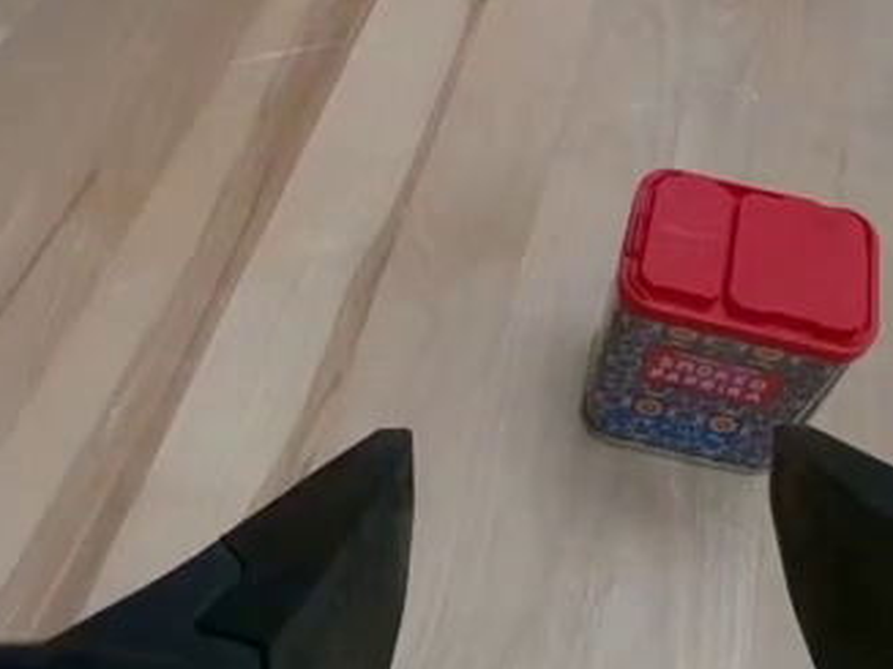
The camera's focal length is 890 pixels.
**Question:** From the wrist camera view, is the small jar at (738, 326) on the gripper's left side?
**Answer:** nope

**Question:** Robot, how far forward along the tool axis is the small jar at (738, 326) from your fingertips? Measure in cm.
**Answer:** roughly 10.8 cm

